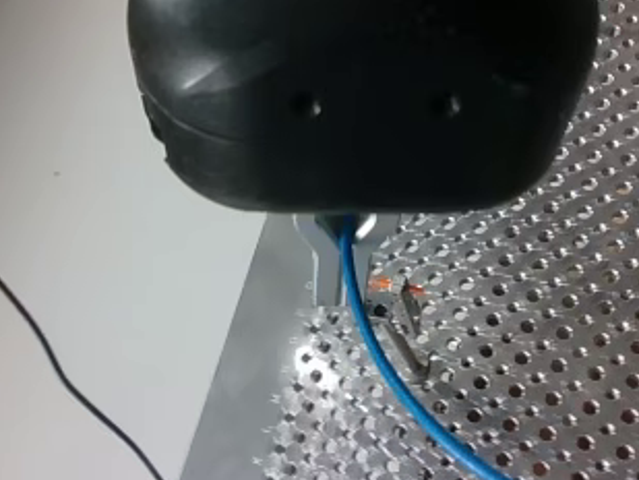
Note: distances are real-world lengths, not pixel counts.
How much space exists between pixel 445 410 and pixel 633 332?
4.58 inches

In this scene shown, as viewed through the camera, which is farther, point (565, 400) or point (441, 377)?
point (441, 377)

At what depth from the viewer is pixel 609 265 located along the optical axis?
38.8cm

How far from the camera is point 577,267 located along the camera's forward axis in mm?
393

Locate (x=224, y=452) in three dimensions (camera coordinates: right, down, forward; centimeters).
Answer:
(-6.2, 13.8, 40.5)

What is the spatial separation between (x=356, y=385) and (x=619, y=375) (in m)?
0.15

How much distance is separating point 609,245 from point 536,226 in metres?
0.04

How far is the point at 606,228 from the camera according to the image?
396 mm

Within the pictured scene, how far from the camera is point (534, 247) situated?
403 millimetres

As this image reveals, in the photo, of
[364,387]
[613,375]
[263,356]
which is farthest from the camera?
[263,356]

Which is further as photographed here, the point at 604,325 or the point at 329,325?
the point at 329,325

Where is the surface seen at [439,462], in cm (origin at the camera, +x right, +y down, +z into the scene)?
(7.0, 13.0, 36.9)

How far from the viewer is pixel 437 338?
1.301 feet

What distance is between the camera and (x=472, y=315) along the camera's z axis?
39.6cm

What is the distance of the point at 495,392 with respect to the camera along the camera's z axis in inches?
14.81

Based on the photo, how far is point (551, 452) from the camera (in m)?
0.36

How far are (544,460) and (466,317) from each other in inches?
3.60

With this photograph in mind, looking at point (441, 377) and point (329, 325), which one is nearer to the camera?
point (441, 377)

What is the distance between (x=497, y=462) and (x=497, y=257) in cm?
12.4

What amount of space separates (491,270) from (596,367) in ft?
0.27

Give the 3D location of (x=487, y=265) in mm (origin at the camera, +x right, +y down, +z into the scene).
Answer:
(106, 17, 406)

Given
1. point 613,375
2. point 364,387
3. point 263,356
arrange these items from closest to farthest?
point 613,375
point 364,387
point 263,356

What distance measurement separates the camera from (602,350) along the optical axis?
37.0 centimetres
